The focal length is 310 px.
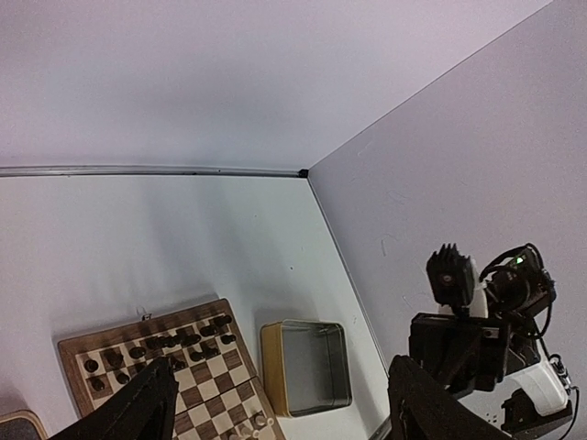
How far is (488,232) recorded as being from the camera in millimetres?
616

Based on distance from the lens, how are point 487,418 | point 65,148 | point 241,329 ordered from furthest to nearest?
point 487,418, point 241,329, point 65,148

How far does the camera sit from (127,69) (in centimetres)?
34.1

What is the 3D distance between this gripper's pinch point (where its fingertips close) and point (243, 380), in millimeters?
431

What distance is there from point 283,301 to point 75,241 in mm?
416

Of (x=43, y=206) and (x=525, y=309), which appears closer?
(x=525, y=309)

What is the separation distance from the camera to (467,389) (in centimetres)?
21.5

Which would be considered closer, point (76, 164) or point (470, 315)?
point (470, 315)

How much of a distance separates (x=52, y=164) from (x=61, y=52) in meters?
0.23

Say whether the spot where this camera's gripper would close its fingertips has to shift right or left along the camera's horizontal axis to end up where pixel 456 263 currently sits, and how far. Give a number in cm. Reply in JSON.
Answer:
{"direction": "right", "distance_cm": 13.7}

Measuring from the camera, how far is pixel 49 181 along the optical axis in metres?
0.40

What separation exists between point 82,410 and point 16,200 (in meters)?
0.31

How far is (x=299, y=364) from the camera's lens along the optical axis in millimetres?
580

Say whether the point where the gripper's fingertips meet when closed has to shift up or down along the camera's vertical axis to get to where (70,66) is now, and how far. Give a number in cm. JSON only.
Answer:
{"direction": "up", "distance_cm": 23.3}

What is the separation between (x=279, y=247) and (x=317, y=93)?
0.34 meters

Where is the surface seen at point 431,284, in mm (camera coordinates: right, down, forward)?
(128, 61, 247)

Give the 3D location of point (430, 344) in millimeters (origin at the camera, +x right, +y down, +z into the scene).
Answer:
(127, 113, 237)

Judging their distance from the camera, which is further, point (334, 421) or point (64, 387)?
point (334, 421)

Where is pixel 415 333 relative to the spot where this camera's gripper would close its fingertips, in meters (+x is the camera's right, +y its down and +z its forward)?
(0.127, 0.061, 0.176)

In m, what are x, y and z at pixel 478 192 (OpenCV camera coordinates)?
(0.448, -0.053, 0.628)

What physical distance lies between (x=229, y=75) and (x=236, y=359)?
0.45 meters

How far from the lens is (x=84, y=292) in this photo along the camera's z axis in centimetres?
37.7

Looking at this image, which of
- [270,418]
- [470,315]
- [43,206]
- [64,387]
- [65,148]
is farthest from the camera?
[270,418]

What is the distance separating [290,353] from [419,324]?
37.5cm

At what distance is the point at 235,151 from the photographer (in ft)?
2.19

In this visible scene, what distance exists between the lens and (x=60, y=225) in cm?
38.9

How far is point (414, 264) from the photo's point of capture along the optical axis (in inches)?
29.21
